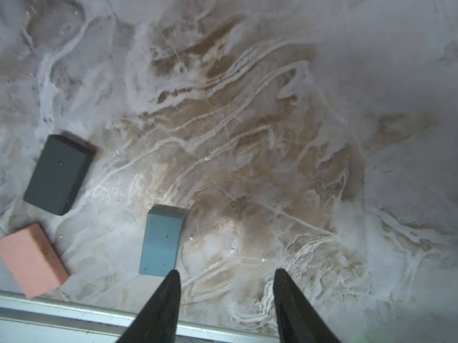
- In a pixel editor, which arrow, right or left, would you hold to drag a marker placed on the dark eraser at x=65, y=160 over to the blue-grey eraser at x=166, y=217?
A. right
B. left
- A. right
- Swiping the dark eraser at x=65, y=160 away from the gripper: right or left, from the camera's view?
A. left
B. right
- A. left
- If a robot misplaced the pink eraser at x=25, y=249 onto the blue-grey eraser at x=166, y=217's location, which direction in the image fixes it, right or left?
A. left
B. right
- A. left
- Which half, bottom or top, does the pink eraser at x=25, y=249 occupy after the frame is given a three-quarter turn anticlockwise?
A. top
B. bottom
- A. top
